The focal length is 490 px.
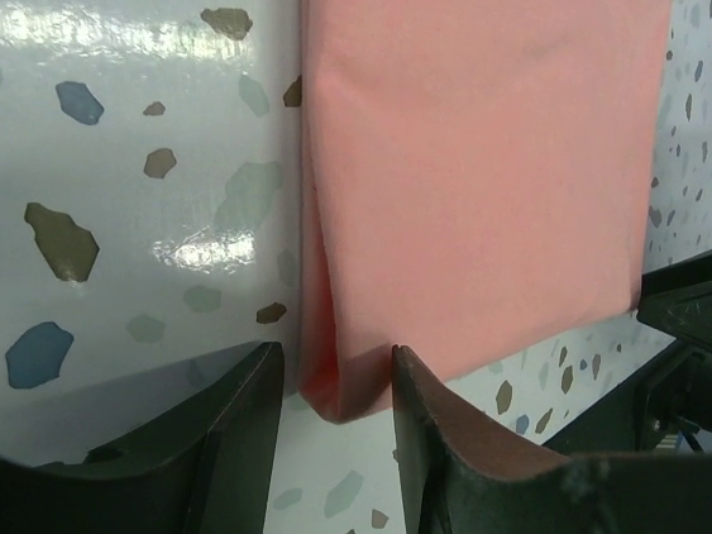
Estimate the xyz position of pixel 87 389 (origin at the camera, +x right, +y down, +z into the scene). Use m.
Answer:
(-0.065, 0.029, 0.118)

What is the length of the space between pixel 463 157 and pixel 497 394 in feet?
0.434

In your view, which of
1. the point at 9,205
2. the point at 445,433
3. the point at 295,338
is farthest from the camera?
the point at 295,338

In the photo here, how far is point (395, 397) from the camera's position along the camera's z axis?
0.130 metres

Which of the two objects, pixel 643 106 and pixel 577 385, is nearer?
pixel 643 106

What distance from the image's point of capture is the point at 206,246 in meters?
0.131

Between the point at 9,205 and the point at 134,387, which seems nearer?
the point at 9,205

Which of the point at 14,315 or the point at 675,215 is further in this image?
the point at 675,215

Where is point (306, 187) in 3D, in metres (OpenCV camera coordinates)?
(-0.014, -0.023, 0.142)

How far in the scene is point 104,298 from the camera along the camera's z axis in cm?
11.7

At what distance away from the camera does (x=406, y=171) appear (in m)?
0.153

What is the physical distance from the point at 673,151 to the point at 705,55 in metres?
0.074

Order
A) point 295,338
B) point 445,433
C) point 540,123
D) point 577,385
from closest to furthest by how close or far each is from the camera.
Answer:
point 445,433 → point 295,338 → point 540,123 → point 577,385

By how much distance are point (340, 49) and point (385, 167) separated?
3.5cm

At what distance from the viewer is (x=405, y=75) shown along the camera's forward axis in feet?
0.480

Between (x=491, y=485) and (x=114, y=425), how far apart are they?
11.3cm

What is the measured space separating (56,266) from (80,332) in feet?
0.054

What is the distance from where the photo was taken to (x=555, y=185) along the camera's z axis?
20.7 centimetres

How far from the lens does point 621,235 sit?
26.0cm

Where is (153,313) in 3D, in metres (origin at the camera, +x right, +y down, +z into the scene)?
(-0.051, 0.012, 0.125)

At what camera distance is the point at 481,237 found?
17.8 cm

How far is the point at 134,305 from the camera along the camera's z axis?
122 mm

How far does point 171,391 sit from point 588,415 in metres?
0.295
